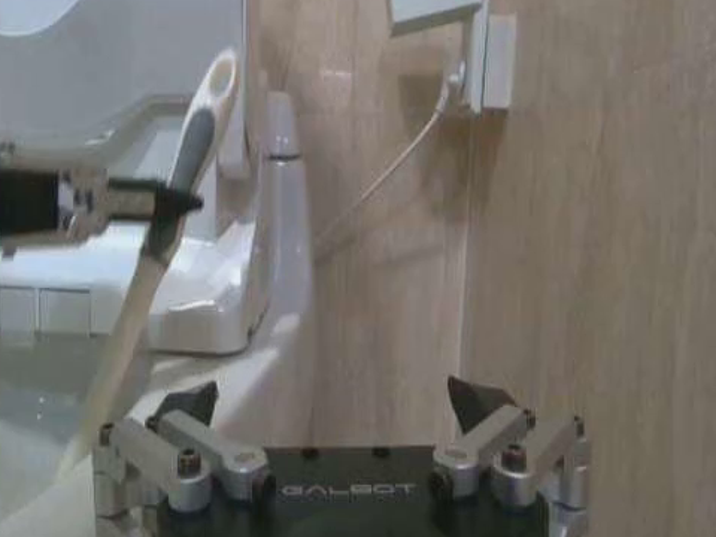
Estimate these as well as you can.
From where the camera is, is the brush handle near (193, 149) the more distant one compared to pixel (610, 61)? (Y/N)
N
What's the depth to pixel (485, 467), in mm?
134 millimeters
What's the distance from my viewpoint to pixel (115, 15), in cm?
35.8 centimeters
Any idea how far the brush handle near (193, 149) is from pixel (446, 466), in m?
0.242 meters
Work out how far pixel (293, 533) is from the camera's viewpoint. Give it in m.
0.113 meters
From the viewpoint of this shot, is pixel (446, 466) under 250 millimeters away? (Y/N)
Y
